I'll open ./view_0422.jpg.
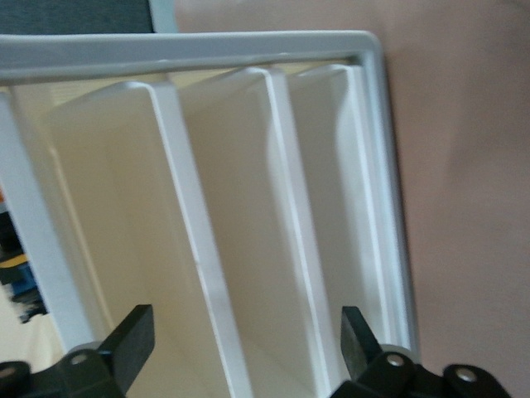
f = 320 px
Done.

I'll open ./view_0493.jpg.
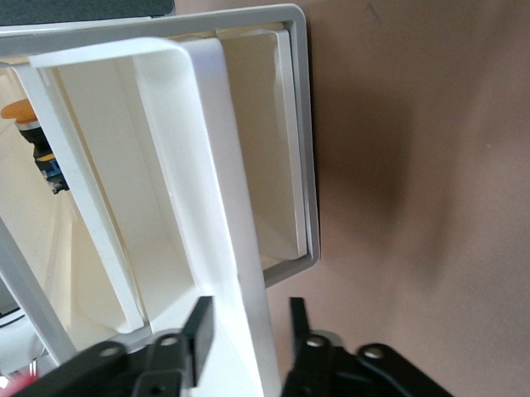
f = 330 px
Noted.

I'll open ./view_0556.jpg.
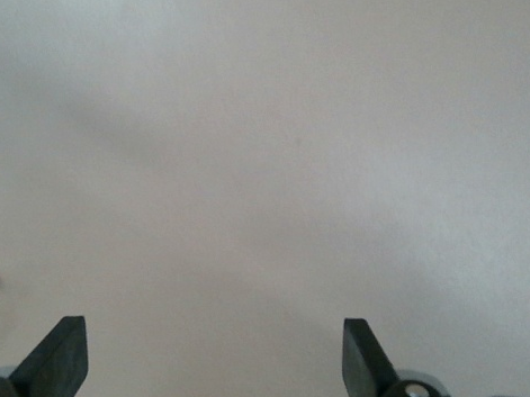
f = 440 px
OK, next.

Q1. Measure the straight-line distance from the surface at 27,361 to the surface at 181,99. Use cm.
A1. 28.4

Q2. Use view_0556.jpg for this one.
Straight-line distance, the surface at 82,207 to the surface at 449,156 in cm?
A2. 33.0

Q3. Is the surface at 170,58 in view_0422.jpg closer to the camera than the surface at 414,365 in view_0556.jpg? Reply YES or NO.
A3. YES

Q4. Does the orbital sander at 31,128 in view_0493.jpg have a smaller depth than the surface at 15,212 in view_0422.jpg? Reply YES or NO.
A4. NO

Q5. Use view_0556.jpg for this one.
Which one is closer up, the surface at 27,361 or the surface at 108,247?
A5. surface at 27,361

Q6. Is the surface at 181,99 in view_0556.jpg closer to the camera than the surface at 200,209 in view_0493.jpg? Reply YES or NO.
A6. NO

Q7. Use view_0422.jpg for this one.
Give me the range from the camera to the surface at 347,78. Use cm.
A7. 21.9

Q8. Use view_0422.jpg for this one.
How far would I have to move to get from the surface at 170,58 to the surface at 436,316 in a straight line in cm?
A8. 25.0

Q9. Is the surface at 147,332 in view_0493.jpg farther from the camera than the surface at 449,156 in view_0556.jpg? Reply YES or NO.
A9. NO

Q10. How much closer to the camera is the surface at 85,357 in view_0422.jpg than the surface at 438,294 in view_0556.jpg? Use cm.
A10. 30.6

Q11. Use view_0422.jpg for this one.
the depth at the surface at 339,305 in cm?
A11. 29.9

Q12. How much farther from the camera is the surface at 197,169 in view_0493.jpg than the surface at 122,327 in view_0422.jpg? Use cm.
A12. 5.7

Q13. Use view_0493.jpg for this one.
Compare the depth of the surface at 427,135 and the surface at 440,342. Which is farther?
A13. surface at 440,342

